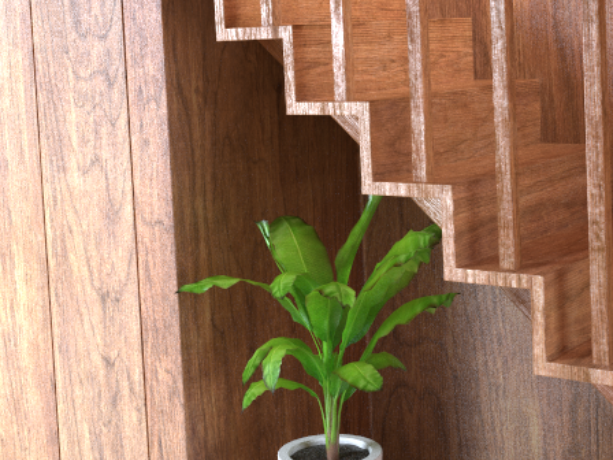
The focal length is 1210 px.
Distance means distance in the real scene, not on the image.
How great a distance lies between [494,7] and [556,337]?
690 millimetres

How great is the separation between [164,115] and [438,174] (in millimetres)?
730

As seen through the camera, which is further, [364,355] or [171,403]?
[171,403]

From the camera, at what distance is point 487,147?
3.09m

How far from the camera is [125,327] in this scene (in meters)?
3.23

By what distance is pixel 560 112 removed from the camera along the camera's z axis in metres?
3.28

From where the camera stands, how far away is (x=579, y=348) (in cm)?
258

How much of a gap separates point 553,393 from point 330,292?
1.07 metres

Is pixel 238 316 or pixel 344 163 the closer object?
pixel 238 316

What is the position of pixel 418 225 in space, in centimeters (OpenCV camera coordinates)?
(33, -2, 362)

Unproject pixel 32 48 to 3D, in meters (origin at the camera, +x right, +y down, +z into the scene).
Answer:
(-0.75, -0.50, 3.29)

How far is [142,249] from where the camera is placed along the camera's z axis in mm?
3149

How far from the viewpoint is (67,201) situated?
3.30 meters

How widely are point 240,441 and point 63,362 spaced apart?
21.2 inches

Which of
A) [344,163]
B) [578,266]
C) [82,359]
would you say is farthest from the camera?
[344,163]

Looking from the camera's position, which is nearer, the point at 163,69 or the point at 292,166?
the point at 163,69

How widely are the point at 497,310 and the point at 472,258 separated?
892 millimetres

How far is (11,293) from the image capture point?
11.5 ft

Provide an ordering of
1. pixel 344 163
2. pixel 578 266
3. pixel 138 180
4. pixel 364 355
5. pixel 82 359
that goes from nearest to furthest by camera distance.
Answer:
pixel 578 266
pixel 364 355
pixel 138 180
pixel 82 359
pixel 344 163

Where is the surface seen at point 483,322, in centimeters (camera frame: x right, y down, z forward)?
(51, 26, 353)

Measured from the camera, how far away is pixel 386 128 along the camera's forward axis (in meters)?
2.71

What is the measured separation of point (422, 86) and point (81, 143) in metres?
1.06

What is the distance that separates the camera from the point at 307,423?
3574 mm
